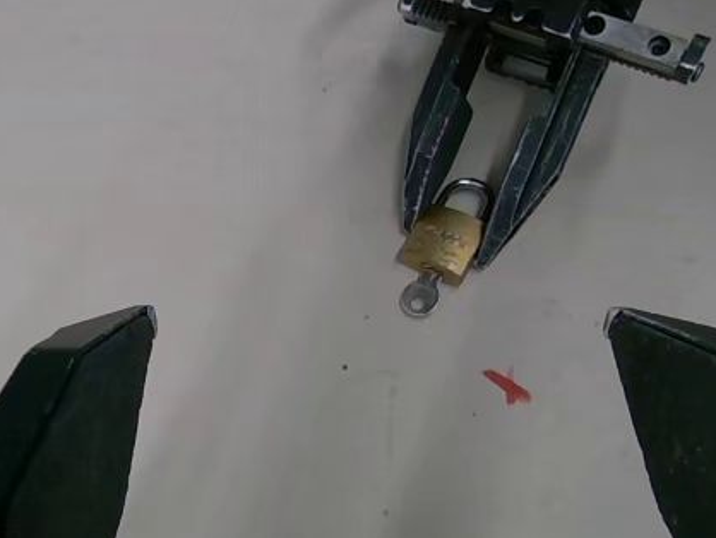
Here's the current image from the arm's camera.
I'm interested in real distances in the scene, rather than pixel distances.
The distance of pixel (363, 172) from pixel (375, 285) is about 4.5 cm.
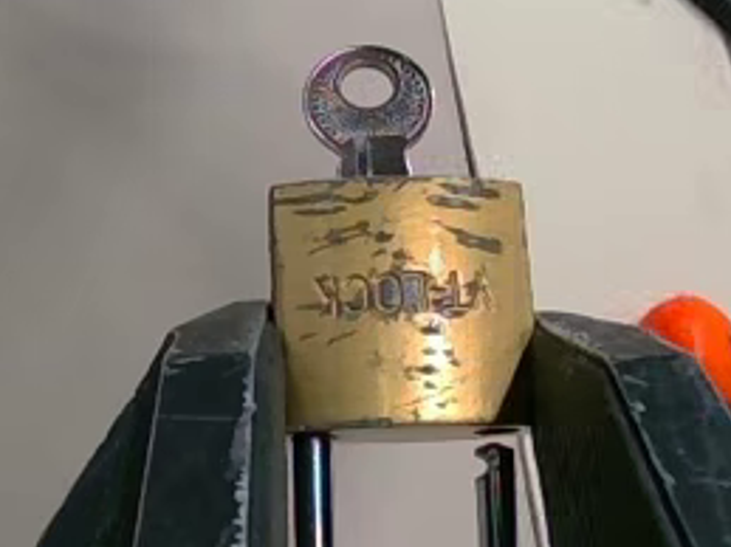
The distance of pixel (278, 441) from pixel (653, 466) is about 2.9 cm.
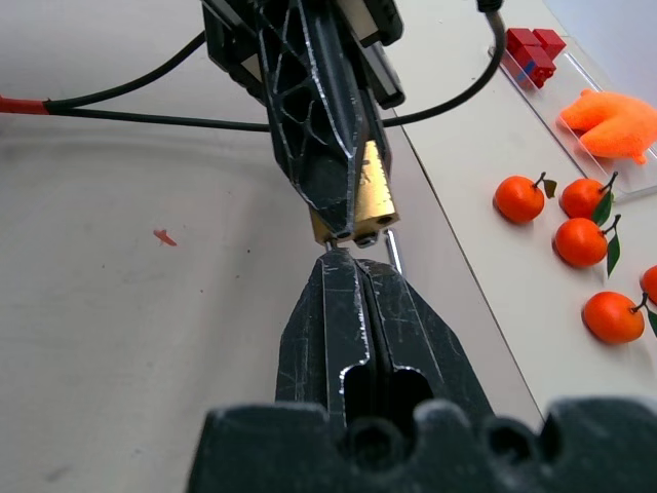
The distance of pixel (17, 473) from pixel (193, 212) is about 14.4 cm.
